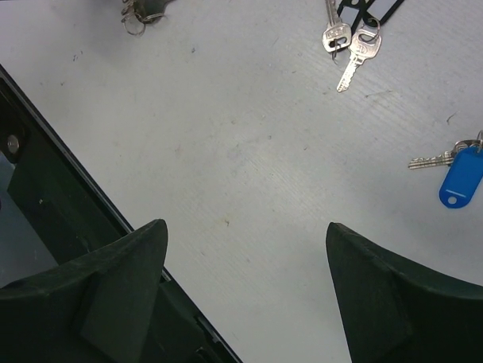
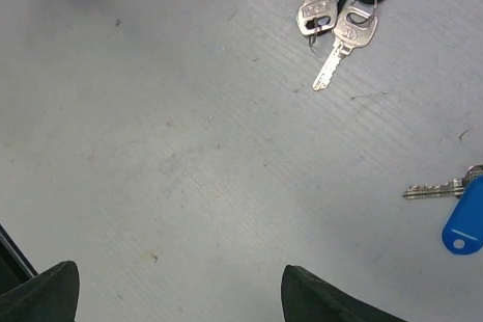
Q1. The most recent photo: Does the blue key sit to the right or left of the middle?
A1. right

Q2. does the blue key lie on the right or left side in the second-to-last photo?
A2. right

